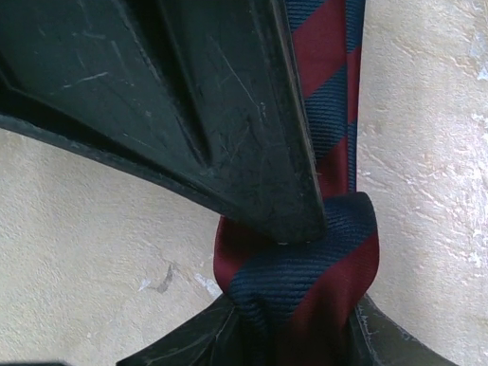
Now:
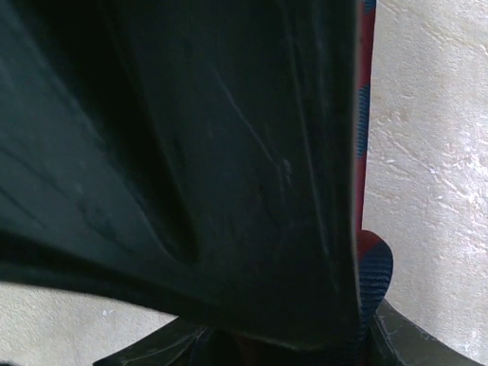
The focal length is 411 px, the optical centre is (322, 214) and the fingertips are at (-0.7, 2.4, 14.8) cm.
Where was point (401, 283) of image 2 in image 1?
[382, 295]
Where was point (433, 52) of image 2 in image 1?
[404, 66]
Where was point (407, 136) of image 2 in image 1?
[383, 148]
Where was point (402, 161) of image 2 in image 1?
[378, 173]
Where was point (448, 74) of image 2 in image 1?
[420, 86]
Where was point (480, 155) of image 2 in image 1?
[456, 165]
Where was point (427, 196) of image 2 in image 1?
[405, 207]
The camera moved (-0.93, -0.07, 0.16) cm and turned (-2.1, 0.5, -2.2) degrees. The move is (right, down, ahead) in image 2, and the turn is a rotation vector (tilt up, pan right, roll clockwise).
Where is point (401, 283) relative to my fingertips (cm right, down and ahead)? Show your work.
Same point in image 1: (382, 295)
Lens distortion: small
Without the rotation = (382, 295) rotated by (2.1, -0.5, 2.2) degrees = (375, 282)
Shift in x = 375 − 401 = -26 px
Pixels from centre = 375 − 322 = 53 px
Depth = (focal length × move right − pixels from centre × move ahead) / shift = (411 × (-0.93) − 53 × 0.16) / (-26) = (-382.23 − 8.48) / (-26) = -390.71 / (-26) = 15.0 cm
Right of the camera = (x − centre x) × depth / focal length = (401 − 322) × 15.0 / 411 = 2.9 cm
Down from the camera = (y − centre y) × depth / focal length = (283 − 214) × 15.0 / 411 = 2.5 cm
From the fingertips = (right, down, depth) − fingertips = (2.9, 2.5, 15.0) − (-0.7, 2.4, 14.8) = (3.6, 0.1, 0.2) cm
Between the fingers? maybe
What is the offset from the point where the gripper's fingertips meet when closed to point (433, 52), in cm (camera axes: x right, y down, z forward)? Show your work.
Same point in image 1: (404, 66)
Lens distortion: small
Without the rotation = (404, 66) rotated by (2.1, -0.5, 2.2) degrees = (407, 52)
Shift in x = 407 − 433 = -26 px
Pixels from centre = 407 − 322 = 85 px
Depth = (focal length × move right − pixels from centre × move ahead) / shift = (411 × (-0.93) − 85 × 0.16) / (-26) = (-382.23 − 13.6) / (-26) = -395.83 / (-26) = 15.2 cm
Right of the camera = (x − centre x) × depth / focal length = (433 − 322) × 15.2 / 411 = 4.1 cm
Down from the camera = (y − centre y) × depth / focal length = (52 − 214) × 15.2 / 411 = -6.0 cm
From the fingertips = (right, down, depth) − fingertips = (4.1, -6.0, 15.2) − (-0.7, 2.4, 14.8) = (4.8, -8.4, 0.4) cm
Between the fingers? no
